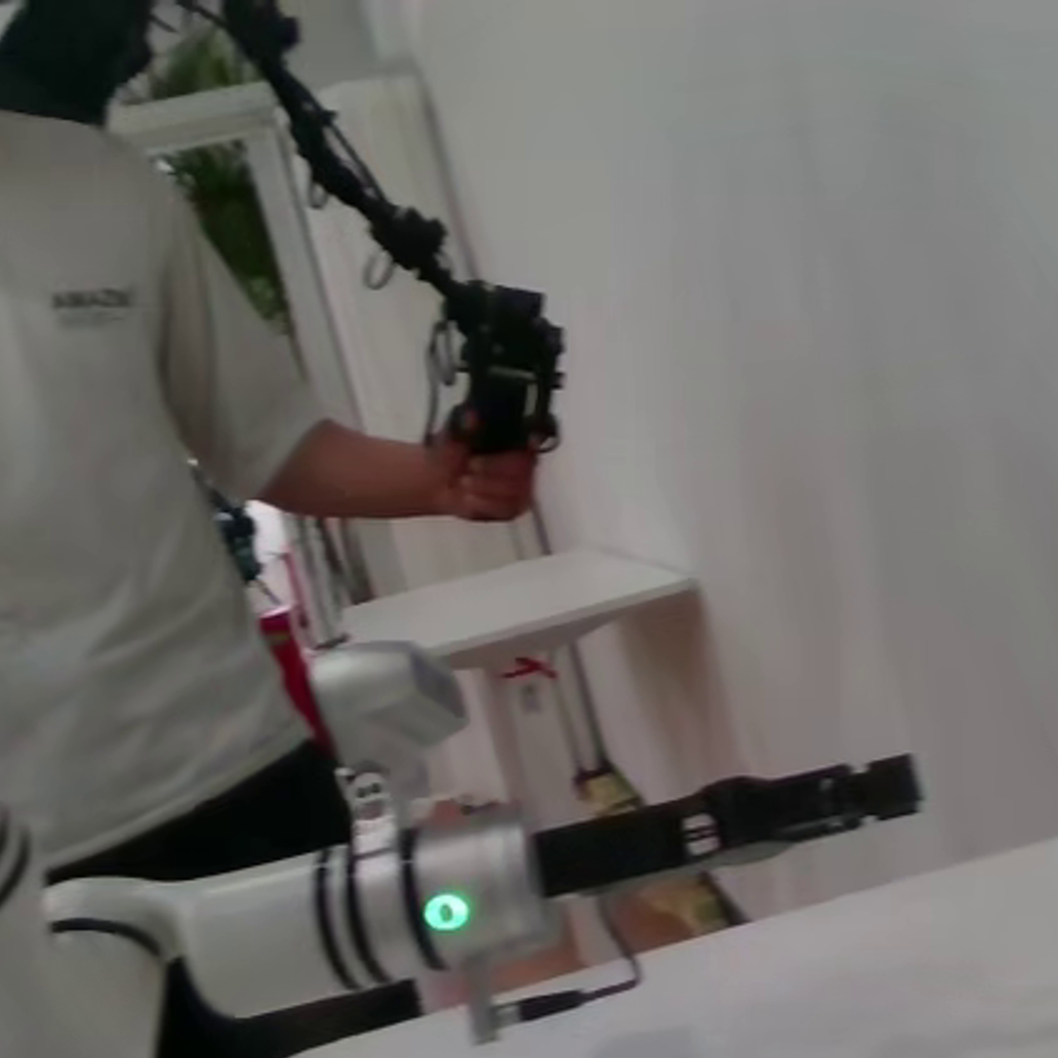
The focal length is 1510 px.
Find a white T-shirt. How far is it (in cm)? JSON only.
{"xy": [66, 338], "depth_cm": 110.1}
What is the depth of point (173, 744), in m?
1.182
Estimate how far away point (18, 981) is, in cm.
58.4
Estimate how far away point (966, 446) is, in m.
1.184
